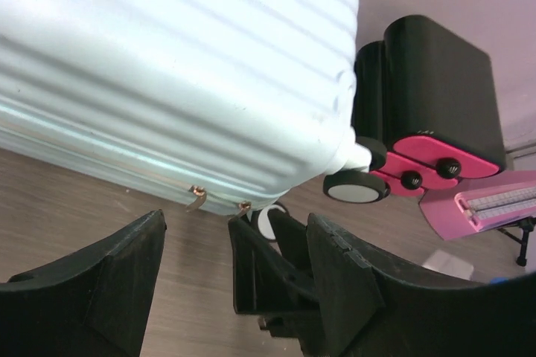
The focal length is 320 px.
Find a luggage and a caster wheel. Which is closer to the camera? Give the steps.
Luggage: pixel (180, 97), depth ~ 20.1 cm
Caster wheel: pixel (351, 186), depth ~ 28.1 cm
Depths: 20.1 < 28.1
Closer: luggage
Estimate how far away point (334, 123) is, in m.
0.240
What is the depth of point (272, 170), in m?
0.266
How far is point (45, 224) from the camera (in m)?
0.353
